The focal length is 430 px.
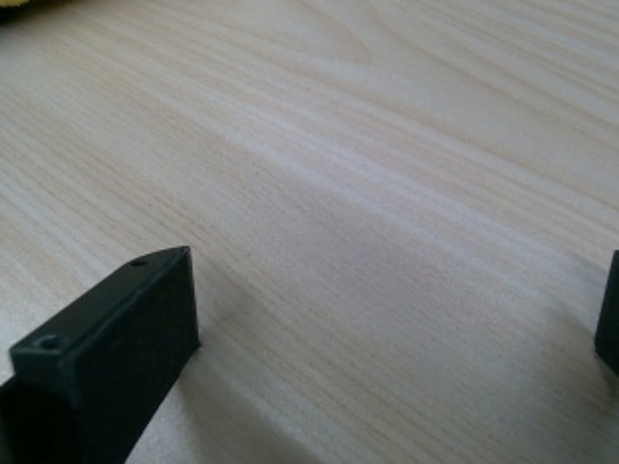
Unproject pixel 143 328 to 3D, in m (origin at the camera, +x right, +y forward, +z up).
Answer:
(-0.026, 0.070, -0.015)

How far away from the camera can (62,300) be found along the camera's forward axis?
0.351 feet

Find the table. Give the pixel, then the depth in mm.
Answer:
[399,282], 102 mm

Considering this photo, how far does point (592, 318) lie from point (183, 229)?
0.101m

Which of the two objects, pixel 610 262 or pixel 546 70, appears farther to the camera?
pixel 546 70

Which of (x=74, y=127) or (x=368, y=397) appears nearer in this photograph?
(x=368, y=397)

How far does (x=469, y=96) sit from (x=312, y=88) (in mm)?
48

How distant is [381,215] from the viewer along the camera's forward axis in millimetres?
110

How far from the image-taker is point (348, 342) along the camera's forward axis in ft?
0.315

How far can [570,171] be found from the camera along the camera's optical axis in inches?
4.41

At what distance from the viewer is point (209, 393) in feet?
0.307

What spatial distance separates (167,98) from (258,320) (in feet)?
0.254

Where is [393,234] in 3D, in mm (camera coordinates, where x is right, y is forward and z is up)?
(22, 108, -1)

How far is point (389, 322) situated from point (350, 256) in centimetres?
1.9

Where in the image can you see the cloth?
(2, 0)

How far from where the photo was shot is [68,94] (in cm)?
14.0

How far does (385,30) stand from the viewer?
14.4 cm

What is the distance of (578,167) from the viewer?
0.112 metres

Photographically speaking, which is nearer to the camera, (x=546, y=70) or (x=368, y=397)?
(x=368, y=397)
